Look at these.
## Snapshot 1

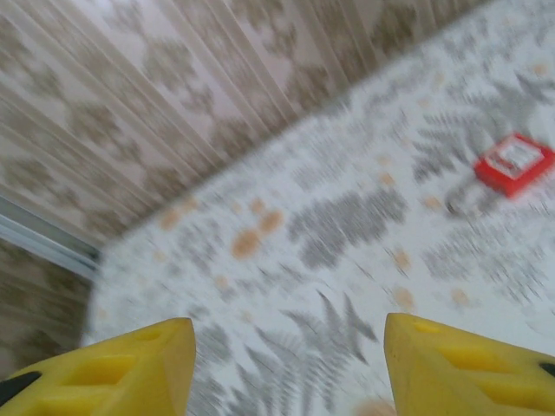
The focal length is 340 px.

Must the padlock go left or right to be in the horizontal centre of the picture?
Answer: left
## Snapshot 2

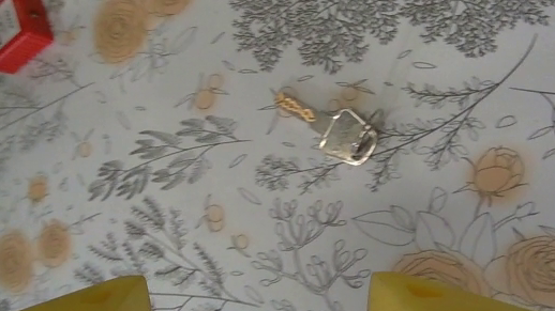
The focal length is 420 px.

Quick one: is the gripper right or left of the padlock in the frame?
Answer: right
